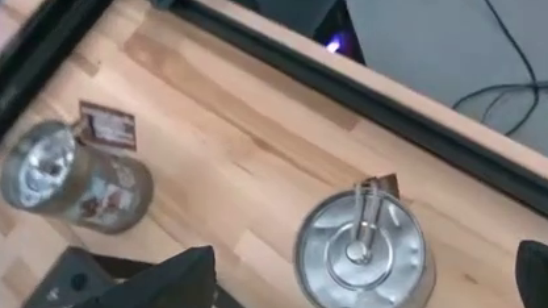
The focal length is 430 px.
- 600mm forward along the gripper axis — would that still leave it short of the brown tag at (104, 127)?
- No.
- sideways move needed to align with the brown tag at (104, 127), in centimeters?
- 19.6cm to the left to line up with the brown tag at (104, 127).
